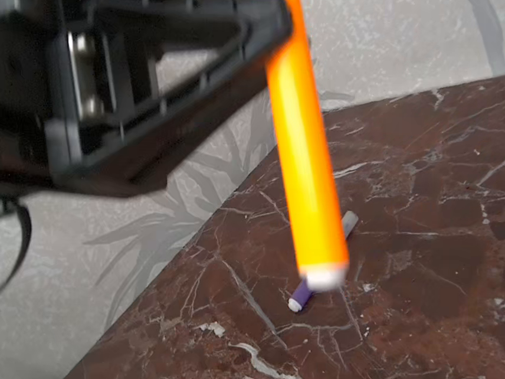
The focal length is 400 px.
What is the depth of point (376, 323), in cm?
35.5
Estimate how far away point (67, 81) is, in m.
0.135
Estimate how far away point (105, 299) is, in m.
0.711
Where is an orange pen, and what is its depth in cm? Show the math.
Location: (297, 116)
Edge pixels: (267, 78), (312, 70)
Apparent size = √((312 − 267)² + (78 − 70)²) = 46 px
Real size ≈ 1.5 cm
Depth = focal length × real size ÷ apparent size = 400 × 1.5 ÷ 46 = 13.0 cm
